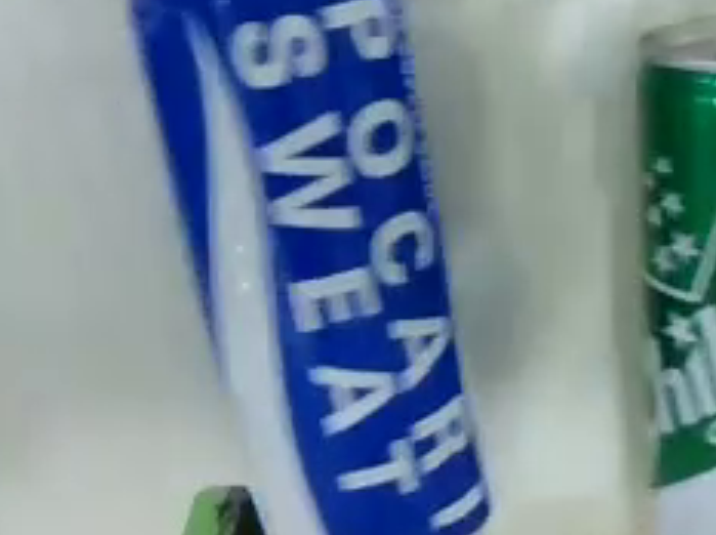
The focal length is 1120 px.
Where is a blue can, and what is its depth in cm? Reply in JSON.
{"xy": [271, 32], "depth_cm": 18.6}
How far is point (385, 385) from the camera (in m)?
0.211
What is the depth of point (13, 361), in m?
0.246
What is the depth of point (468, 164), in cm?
25.3
